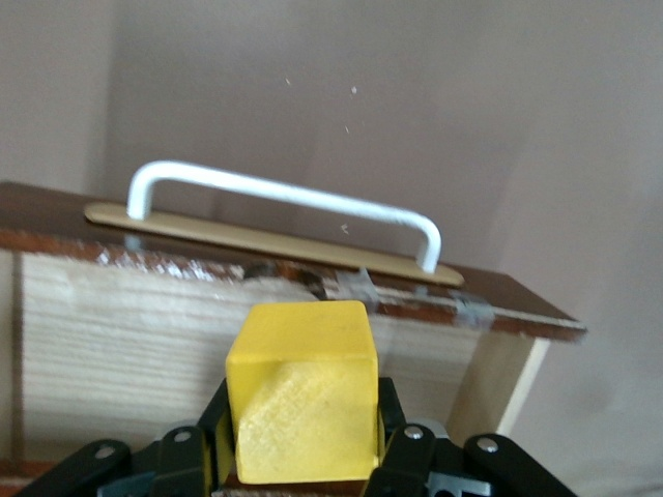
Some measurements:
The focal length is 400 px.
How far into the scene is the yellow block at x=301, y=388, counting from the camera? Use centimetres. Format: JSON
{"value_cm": 13.6}
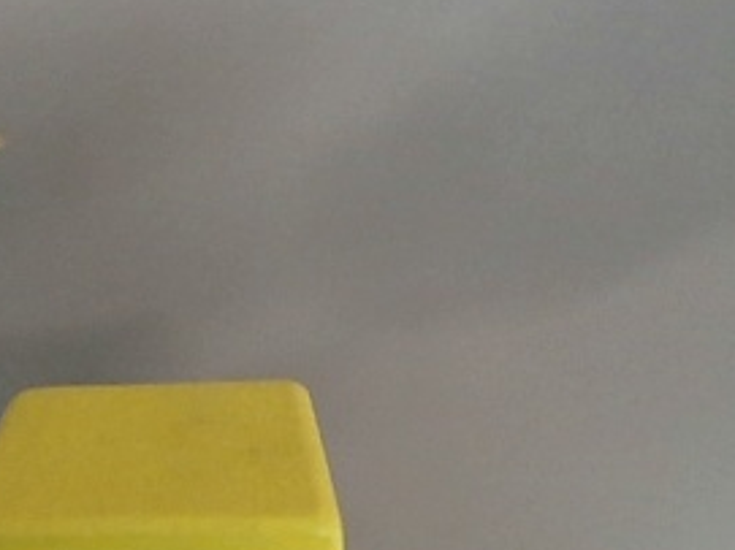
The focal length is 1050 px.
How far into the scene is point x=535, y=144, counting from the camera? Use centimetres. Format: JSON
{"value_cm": 26.7}
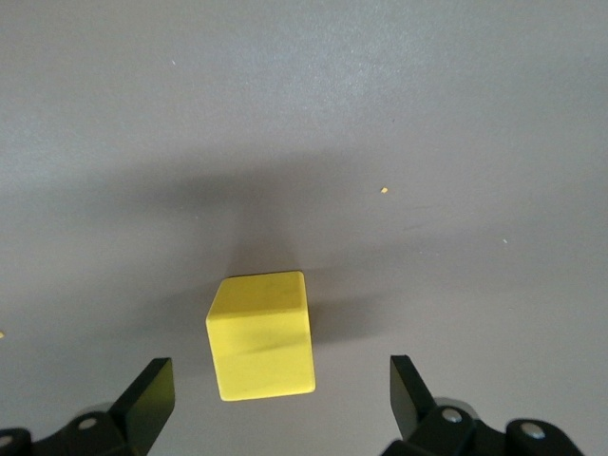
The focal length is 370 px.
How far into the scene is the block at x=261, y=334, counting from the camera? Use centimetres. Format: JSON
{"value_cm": 18.6}
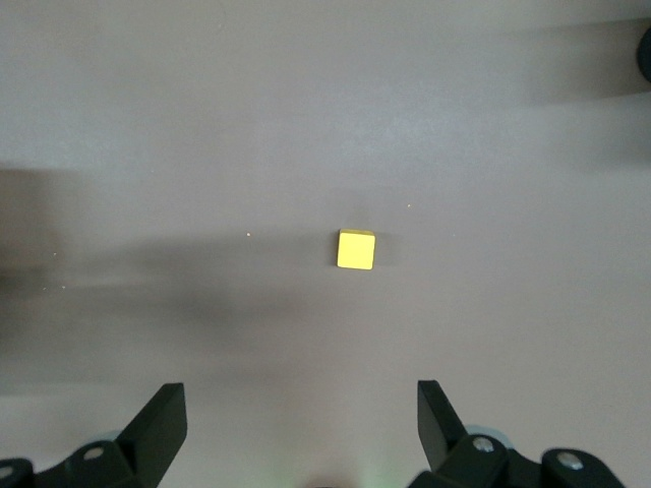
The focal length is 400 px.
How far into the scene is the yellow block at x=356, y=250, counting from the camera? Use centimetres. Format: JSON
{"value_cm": 56.1}
